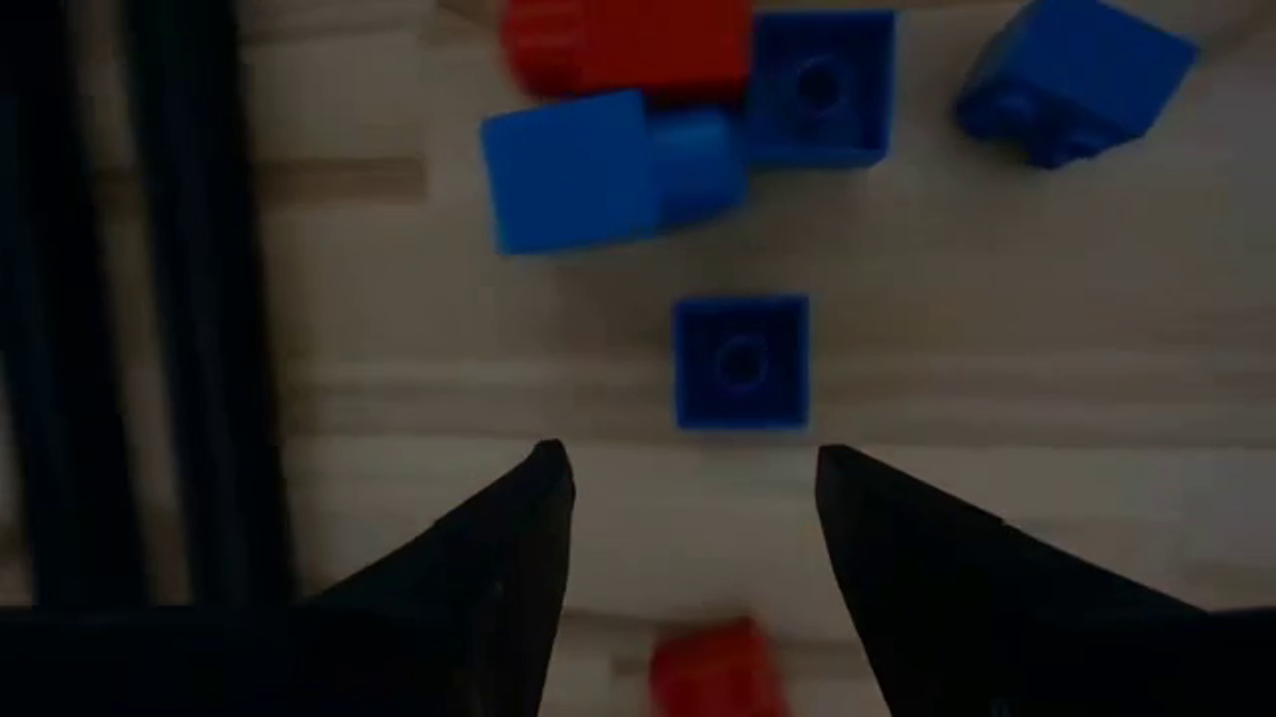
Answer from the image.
The red block at 714,678 needs to end up where the small blue block at 742,337 is; how far left/right, up/down and forward/back should it go by the camera's axes?
(A) right 4 mm, then up 90 mm, then back 20 mm
(B) right 4 mm, then down 90 mm, then back 20 mm
-> A
Is the small blue brick at 605,172 too wide to fit between gripper fingers that open to 80 mm?
(A) Yes
(B) No
-> B
With fingers that open to 20 mm, is the small blue block at 742,337 too wide for the gripper to close around it?
(A) No
(B) Yes
-> B
